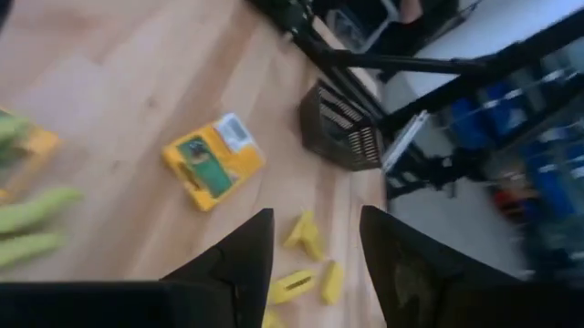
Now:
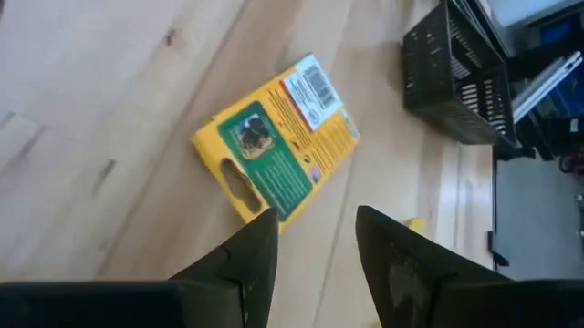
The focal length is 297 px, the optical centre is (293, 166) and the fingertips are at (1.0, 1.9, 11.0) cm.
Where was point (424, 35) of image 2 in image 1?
[310, 100]
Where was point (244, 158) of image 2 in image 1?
[191, 163]
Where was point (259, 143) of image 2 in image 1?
[200, 156]
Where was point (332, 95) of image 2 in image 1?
[246, 134]
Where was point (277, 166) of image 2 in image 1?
[211, 169]
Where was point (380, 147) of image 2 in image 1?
[285, 169]
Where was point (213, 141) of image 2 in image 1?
[173, 152]
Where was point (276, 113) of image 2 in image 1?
[210, 141]
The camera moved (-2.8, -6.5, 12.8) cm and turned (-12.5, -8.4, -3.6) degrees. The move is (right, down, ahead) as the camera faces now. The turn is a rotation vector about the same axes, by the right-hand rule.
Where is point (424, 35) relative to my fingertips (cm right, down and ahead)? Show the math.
Match in image 1: (310, 100)
Lens distortion: small
Without the rotation = (310, 100) rotated by (12.5, 8.4, 3.6) degrees = (364, 28)
Parallax in x = 364 - 424 = -60 px
Pixels from centre = 364 - 293 = 71 px
Depth = (focal length × move right - pixels from centre × move ahead) / parallax = (297 × (-2.8) - 71 × 12.8) / (-60) = (-831.6 - 908.8) / (-60) = -1740.4 / (-60) = 29.0 cm
Right of the camera ≈ 12.9 cm
Down from the camera ≈ -13.0 cm
From the fingertips = (right, down, depth) - fingertips = (12.9, -13.0, 29.0) - (1.0, 1.9, 11.0) = (11.9, -14.9, 18.0) cm
Between the fingers? no
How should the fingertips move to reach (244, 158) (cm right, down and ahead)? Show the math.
Match in image 1: (191, 163)
Lens distortion: small
Without the rotation = (191, 163) rotated by (12.5, 8.4, 3.6) degrees = (238, 93)
Parallax in y = 93 - 158 = -65 px
Pixels from centre = 93 - 166 = -73 px
Depth = (focal length × move down - pixels from centre × move ahead) / parallax = (297 × (-6.5) - (-73) × 12.8) / (-65) = (-1930.5 - (-934.4)) / (-65) = -996.1 / (-65) = 15.3 cm
Right of the camera = (x - centre x) × depth / focal length = (244 - 293) × 15.3 / 297 = -2.5 cm
Down from the camera = (y - centre y) × depth / focal length = (158 - 166) × 15.3 / 297 = -0.4 cm
From the fingertips = (right, down, depth) - fingertips = (-2.5, -0.4, 15.3) - (1.0, 1.9, 11.0) = (-3.5, -2.3, 4.3) cm
Between the fingers? no
